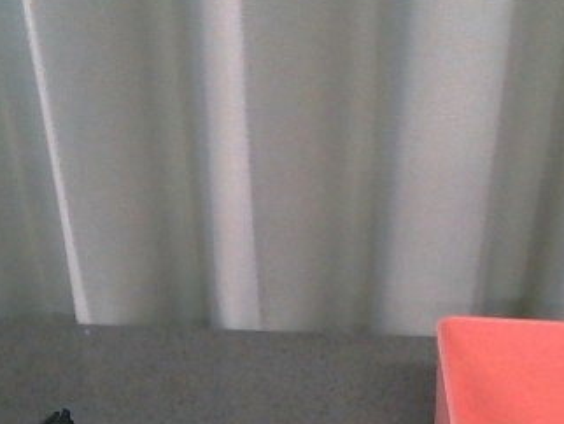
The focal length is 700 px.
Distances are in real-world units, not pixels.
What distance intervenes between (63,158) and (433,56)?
31.6 cm

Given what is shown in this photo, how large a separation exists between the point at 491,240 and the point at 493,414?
165mm

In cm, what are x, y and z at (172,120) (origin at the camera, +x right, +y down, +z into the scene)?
(-9.7, -8.1, 63.1)

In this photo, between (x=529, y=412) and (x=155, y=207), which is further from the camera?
(x=155, y=207)

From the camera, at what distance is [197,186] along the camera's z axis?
0.650m

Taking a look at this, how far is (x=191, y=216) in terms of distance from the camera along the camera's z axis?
67.0 centimetres

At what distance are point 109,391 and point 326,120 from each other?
295 mm

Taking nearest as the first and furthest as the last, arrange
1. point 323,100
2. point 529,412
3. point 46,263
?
point 529,412
point 323,100
point 46,263

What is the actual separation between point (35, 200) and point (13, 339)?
0.135m

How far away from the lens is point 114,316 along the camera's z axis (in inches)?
27.11

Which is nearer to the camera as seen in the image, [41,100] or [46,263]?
[41,100]

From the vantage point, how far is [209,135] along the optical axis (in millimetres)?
607

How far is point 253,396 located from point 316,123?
0.775ft

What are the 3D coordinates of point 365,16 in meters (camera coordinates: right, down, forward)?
(0.066, -0.154, 0.566)

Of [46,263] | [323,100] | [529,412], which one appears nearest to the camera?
[529,412]

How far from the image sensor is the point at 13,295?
2.365 feet

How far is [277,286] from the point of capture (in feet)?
2.142

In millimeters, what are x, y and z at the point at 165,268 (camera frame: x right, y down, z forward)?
(-115, 57, 693)

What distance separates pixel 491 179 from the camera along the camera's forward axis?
592mm

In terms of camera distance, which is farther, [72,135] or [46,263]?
[46,263]

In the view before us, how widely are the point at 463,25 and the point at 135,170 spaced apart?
304 mm

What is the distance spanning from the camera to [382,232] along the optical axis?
63.6cm

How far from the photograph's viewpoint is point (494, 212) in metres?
0.612
